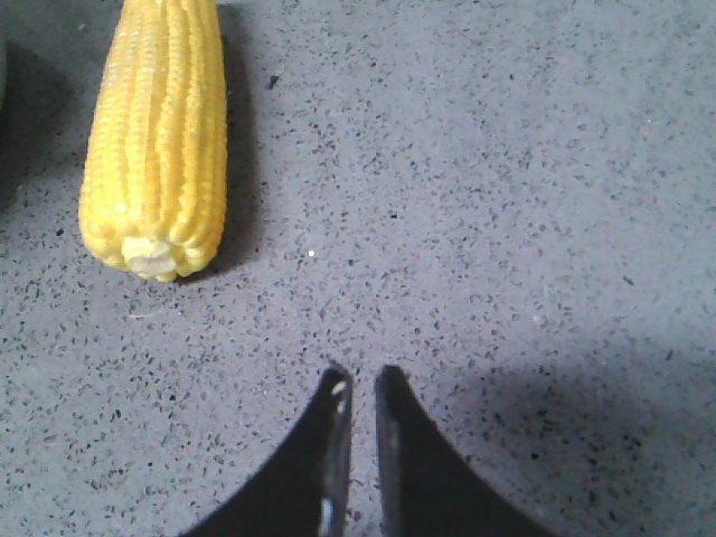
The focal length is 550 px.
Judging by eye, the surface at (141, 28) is 0.23 m from the camera.
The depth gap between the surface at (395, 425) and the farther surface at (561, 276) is 0.12 m.
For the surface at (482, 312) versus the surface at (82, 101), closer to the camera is the surface at (482, 312).
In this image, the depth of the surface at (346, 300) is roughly 0.21 m.
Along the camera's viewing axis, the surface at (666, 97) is 0.23 m out.
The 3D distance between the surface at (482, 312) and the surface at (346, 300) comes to 0.05 m.
